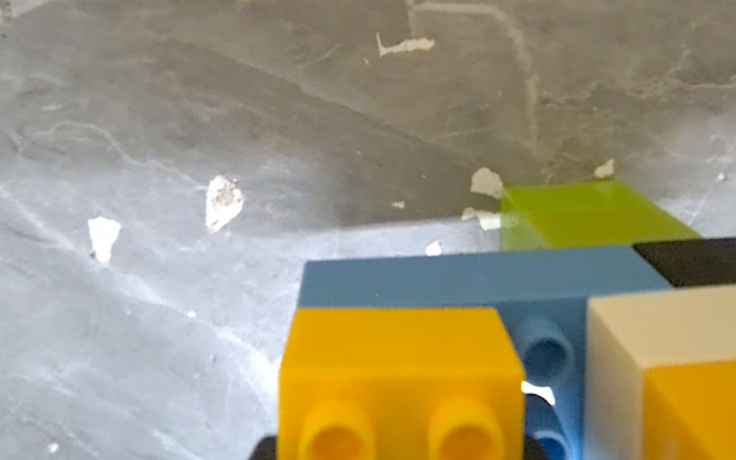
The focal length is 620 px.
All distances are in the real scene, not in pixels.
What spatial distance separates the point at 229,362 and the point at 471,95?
8.9 cm

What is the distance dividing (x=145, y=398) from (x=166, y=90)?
0.075 metres

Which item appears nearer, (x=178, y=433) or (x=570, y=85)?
(x=570, y=85)

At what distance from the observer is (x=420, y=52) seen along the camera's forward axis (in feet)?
0.475

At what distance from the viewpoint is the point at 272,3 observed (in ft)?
0.457

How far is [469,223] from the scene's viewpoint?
0.159 metres

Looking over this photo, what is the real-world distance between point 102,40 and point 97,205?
37 millimetres

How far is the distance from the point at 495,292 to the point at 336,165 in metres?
0.061

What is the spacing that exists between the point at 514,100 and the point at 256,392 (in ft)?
0.318

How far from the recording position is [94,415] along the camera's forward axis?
171mm

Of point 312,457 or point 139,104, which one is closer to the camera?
point 312,457

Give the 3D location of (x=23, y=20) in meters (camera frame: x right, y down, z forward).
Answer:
(-0.078, -0.045, 0.138)

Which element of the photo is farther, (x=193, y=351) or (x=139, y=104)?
(x=193, y=351)

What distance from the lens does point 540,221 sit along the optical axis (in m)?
0.137

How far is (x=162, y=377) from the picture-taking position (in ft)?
0.552

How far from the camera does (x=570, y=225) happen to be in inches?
5.30

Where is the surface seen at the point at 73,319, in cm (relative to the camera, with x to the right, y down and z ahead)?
(-7.3, 1.9, 16.2)

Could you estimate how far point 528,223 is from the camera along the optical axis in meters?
0.139

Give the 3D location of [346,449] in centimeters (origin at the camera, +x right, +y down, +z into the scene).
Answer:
(-0.3, 2.5, 8.5)

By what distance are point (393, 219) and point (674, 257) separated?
6.8cm

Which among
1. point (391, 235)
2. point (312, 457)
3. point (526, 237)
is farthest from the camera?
point (391, 235)

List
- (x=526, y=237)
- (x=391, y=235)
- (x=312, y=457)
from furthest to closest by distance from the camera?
(x=391, y=235) → (x=526, y=237) → (x=312, y=457)

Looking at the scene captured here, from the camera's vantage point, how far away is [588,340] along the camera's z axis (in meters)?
0.101
